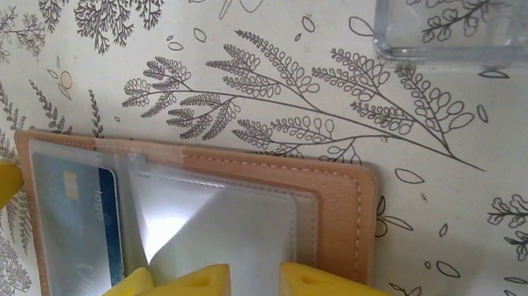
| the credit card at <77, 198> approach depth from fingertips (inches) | 1.9 |
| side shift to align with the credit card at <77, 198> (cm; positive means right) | -7.2 |
